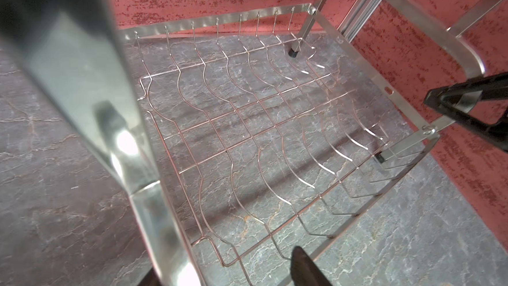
[INFO] the dish rack at pixel (283,135) left/right of gripper: right
[INFO] depth reading for the dish rack at pixel (283,135) (centimeters): 28.8
